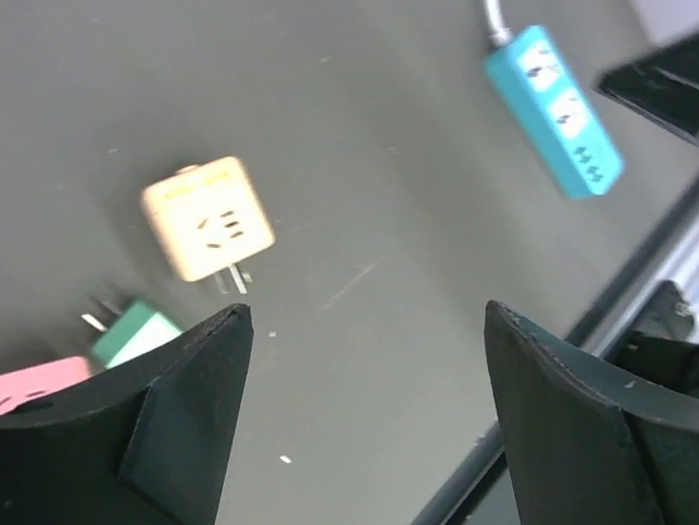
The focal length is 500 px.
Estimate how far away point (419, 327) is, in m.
0.399
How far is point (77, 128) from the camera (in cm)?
29.9
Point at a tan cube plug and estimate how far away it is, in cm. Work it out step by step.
Location: (206, 215)
Edges: (184, 168), (230, 267)
Span in pixels = √((230 - 184)² + (267 - 168)²) = 109 px
True span ≈ 6.0 cm
Depth = focal length · true span / span in pixels = 500 · 6.0 / 109 = 27.5 cm
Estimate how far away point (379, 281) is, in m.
0.385
